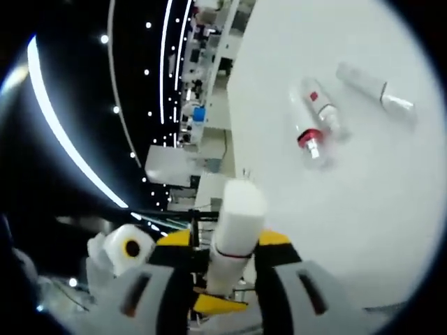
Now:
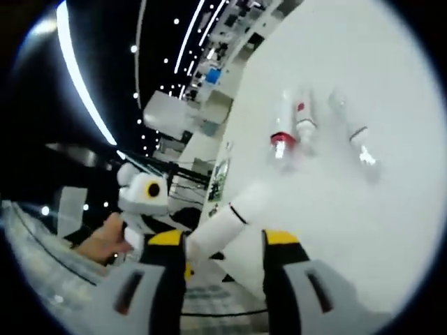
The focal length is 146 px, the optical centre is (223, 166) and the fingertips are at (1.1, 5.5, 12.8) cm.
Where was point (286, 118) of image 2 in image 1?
[304, 115]
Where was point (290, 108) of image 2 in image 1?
[303, 103]
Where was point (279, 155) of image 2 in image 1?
[315, 155]
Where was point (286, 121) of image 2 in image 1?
[306, 117]
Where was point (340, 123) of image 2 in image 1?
[358, 93]
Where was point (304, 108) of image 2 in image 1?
[318, 96]
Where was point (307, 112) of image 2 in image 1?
[323, 98]
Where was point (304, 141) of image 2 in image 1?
[335, 127]
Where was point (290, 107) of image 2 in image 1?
[303, 102]
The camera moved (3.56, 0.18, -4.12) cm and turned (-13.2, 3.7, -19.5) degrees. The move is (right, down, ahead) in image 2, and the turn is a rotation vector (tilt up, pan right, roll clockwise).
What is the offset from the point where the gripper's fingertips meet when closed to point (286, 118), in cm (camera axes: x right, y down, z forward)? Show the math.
Match in image 1: (304, 115)
Lens distortion: too large to triangulate
Estimated depth: about 22.6 cm
Right of the camera: about 10.7 cm
Down from the camera: about -8.2 cm
From the fingertips = (right, down, depth) - fingertips = (10.7, -8.2, 22.6) - (1.1, 5.5, 12.8) = (9.6, -13.7, 9.8) cm
Would the fingertips close on that exact spot? no
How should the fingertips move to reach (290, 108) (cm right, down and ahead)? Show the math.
Match in image 1: (303, 103)
Lens distortion: too large to triangulate
Estimated depth: about 22.9 cm
Right of the camera: about 12.0 cm
Down from the camera: about -10.4 cm
From the fingertips = (right, down, depth) - fingertips = (12.0, -10.4, 22.9) - (1.1, 5.5, 12.8) = (10.9, -15.9, 10.1) cm
Would the fingertips close on that exact spot? no
